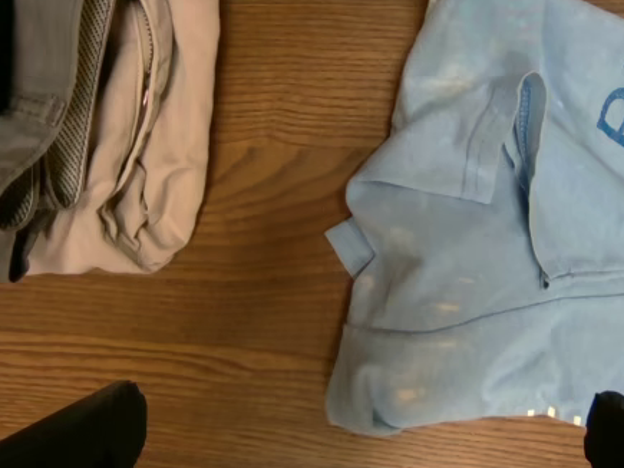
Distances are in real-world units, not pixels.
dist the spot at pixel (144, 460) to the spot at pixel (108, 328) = 8.8 cm
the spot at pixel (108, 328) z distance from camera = 30.7 cm
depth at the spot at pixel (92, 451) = 8.3 cm
